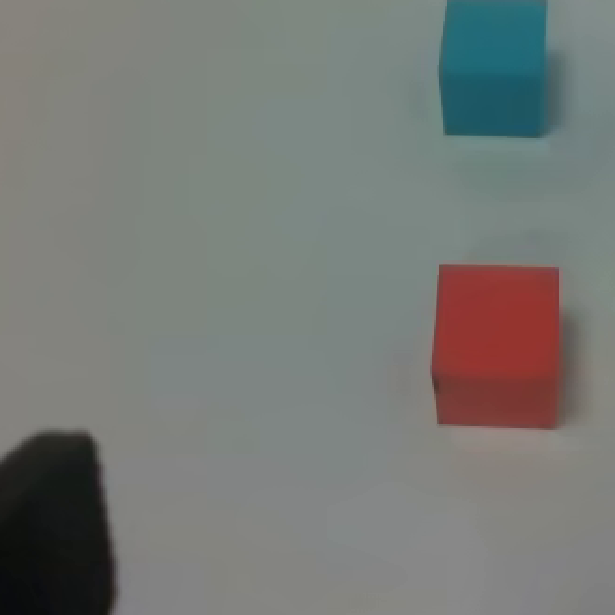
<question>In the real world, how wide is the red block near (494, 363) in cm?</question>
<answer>4.0</answer>
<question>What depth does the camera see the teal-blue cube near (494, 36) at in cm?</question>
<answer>43.8</answer>
